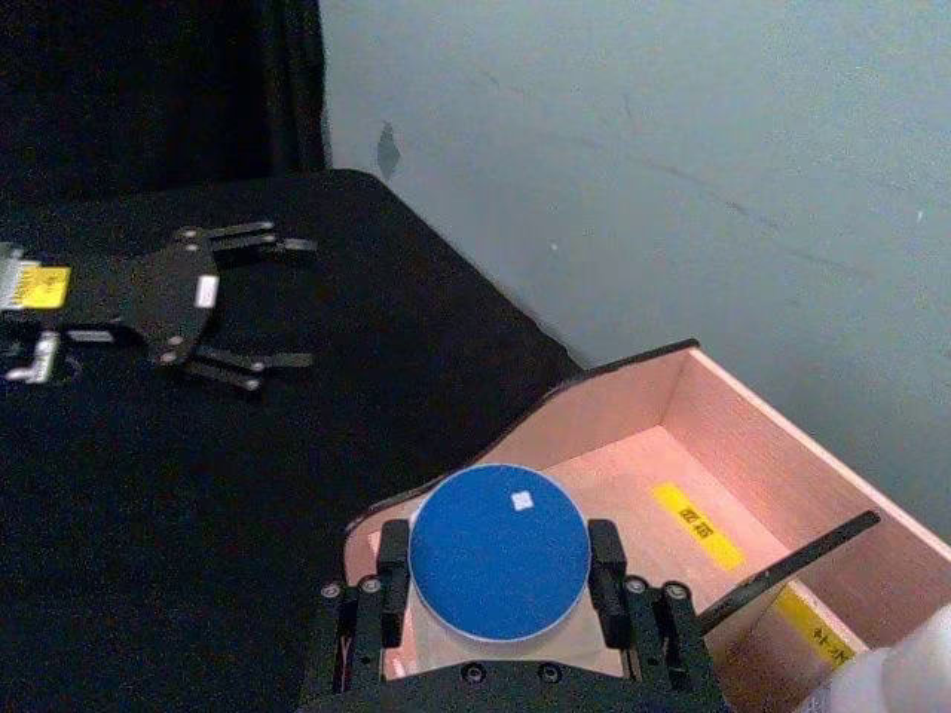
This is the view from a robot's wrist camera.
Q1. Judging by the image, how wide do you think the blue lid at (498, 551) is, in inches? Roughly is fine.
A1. 2 in

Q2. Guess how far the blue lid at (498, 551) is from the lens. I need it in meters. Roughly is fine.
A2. 0.15 m

